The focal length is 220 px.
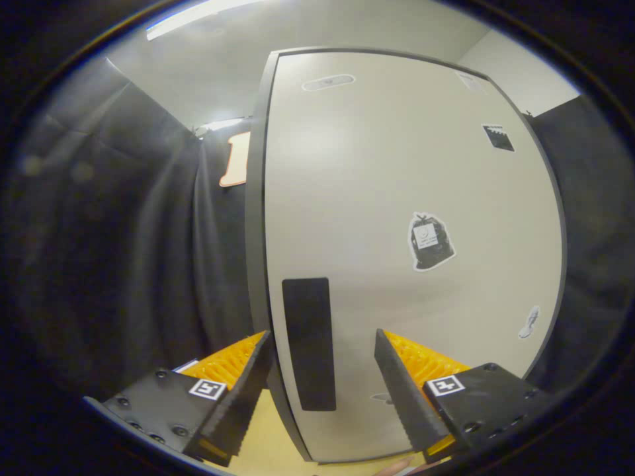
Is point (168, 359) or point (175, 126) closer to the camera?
point (168, 359)

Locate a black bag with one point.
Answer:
(430,241)

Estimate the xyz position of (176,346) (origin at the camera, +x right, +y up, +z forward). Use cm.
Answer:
(-49.5, -41.7, 53.7)

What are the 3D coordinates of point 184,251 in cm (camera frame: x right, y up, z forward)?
(-50.6, -5.3, 71.6)

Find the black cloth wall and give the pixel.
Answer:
(130, 251)

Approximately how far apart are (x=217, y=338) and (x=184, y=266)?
337 millimetres

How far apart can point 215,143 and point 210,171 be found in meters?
0.203

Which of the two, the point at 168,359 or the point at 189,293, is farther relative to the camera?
the point at 189,293

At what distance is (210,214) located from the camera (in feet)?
2.581

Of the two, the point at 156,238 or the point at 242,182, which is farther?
the point at 242,182

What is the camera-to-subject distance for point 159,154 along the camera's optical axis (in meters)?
0.592

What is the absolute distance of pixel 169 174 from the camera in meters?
0.654

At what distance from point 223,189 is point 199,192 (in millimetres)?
111

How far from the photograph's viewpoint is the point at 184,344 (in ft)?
1.883

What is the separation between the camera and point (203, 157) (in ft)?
2.811

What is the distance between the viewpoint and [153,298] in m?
0.524

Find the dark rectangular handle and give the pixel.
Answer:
[309, 344]

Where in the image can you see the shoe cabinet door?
(409, 198)

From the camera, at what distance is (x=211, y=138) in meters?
0.904

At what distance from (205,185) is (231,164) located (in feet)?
0.498

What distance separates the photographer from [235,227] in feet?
2.607
